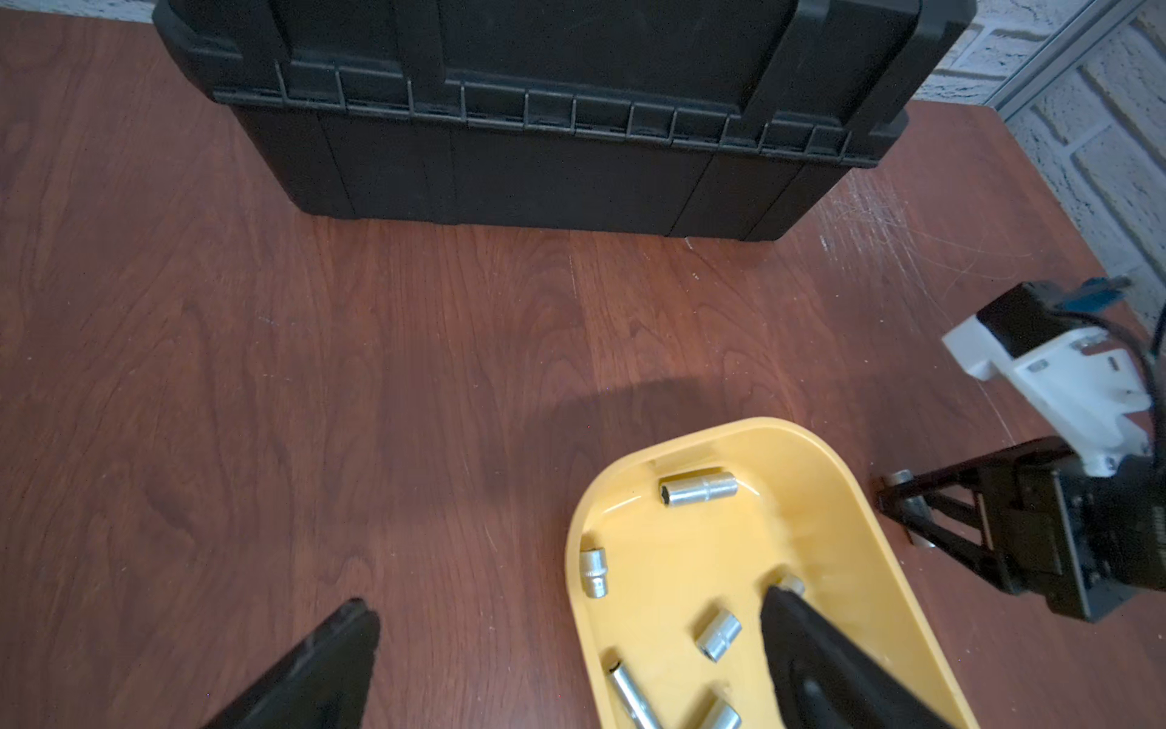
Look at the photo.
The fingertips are 6.0 inches off the table.
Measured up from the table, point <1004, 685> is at 0.0 inches.
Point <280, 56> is 4.6 inches above the table.
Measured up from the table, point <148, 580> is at 0.0 inches.
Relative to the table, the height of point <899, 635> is 2.0 inches.
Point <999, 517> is 2.7 inches above the table.
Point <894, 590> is 2.4 inches above the table.
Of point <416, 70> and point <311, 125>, point <311, 125> is lower.
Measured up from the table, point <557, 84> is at 4.6 inches.
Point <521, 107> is 4.2 inches above the table.
